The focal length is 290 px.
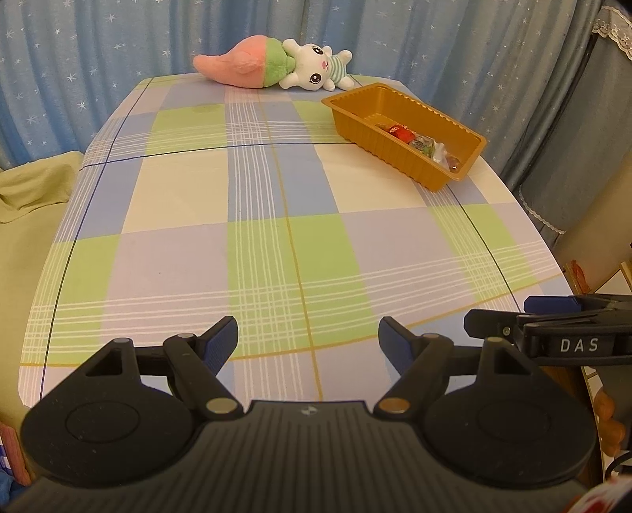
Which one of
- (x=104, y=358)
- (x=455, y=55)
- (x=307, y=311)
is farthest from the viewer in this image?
(x=455, y=55)

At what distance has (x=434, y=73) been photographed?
907 mm

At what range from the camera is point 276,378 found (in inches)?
10.09

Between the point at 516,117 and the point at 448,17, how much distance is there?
618mm

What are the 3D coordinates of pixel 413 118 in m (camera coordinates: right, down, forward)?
(0.223, -0.281, 0.560)

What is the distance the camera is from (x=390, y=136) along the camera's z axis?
0.425 meters

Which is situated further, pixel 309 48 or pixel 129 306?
pixel 309 48

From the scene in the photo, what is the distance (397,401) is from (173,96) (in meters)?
0.740

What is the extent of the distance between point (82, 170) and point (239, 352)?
0.434 meters

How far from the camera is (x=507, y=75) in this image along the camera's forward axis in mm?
921

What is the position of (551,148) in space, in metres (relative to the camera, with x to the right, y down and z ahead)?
(1.144, -0.482, 0.974)

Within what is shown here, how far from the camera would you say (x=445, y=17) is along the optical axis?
70.7 centimetres

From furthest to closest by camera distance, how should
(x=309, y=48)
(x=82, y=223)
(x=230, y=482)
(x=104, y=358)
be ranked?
(x=309, y=48)
(x=82, y=223)
(x=104, y=358)
(x=230, y=482)

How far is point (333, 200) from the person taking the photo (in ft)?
1.357

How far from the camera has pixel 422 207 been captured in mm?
429

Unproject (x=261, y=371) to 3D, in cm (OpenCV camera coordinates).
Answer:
(-4.4, 11.4, 25.8)

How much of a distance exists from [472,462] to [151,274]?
0.339 m

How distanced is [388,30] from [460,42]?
315 mm

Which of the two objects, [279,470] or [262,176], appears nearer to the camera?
[279,470]

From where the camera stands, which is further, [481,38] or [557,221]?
[557,221]

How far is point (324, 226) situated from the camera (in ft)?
1.249

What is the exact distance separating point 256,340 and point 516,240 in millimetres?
442

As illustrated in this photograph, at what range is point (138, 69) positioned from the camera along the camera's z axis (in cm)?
66.6
